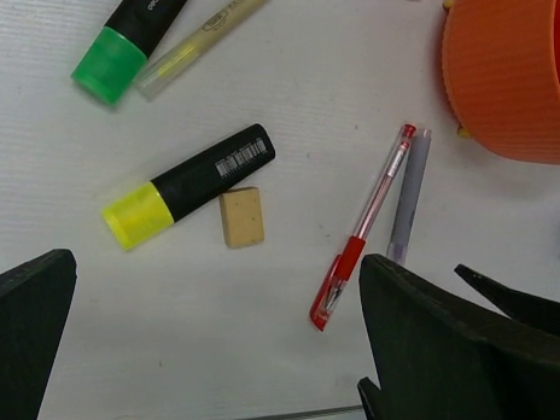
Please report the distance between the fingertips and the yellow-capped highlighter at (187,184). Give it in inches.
4.5 inches
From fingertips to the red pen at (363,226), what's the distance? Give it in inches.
7.4 inches
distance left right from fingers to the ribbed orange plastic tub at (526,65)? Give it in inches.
right 6.2 inches
